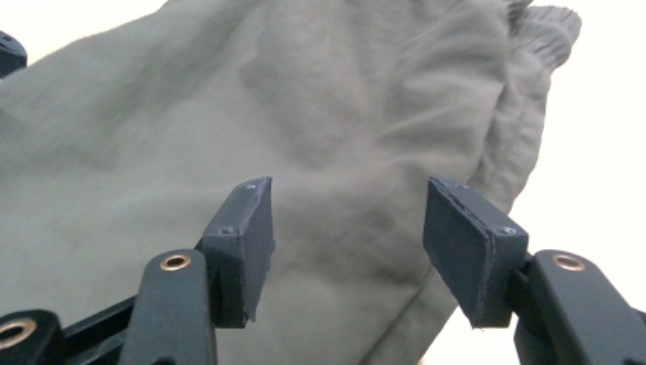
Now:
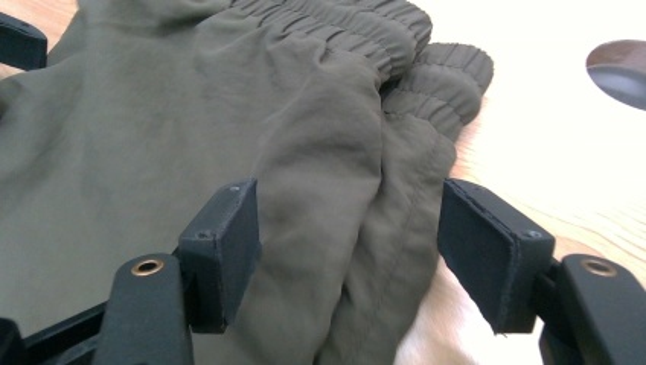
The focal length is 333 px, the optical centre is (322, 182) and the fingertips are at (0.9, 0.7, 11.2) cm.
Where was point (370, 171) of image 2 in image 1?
[499, 76]
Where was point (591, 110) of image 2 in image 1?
out of view
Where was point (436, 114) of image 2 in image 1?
[538, 52]
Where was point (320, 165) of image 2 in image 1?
[456, 71]
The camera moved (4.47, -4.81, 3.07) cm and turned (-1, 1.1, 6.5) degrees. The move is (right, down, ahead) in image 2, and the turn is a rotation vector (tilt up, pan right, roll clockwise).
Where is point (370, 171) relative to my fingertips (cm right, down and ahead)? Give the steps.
Same point in image 1: (499, 76)
Lens distortion: small
Corrected for the turn = (499, 76) rotated by (1, -1.1, -6.5) degrees = (479, 52)
Disparity in y = 52 − 171 = -119 px
Pixels from centre = 52 − 182 = -130 px
Depth = (focal length × move down − pixels from centre × move ahead) ÷ disparity = (333 × (-4.81) − (-130) × 3.07) ÷ (-119) = (-1601.73 − (-399.1)) ÷ (-119) = -1202.63 ÷ (-119) = 10.1 cm
Right of the camera = (x − centre x) × depth ÷ focal length = (370 − 322) × 10.1 ÷ 333 = 1.5 cm
Down from the camera = (y − centre y) × depth ÷ focal length = (171 − 182) × 10.1 ÷ 333 = -0.3 cm
Offset = (right, down, depth) − fingertips = (1.5, -0.3, 10.1) − (0.9, 0.7, 11.2) = (0.6, -1.0, -1.1) cm
Is that point where the fingertips would close? maybe
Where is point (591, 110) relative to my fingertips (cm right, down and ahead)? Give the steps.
Same point in image 1: out of view, so can't triangulate
Estimated depth ≈ 14.6 cm
Right of the camera ≈ 12.0 cm
Down from the camera ≈ -3.2 cm
Offset = (right, down, depth) − fingertips = (12.0, -3.2, 14.6) − (0.9, 0.7, 11.2) = (11.1, -3.9, 3.4) cm
Is that point where the fingertips would close? no
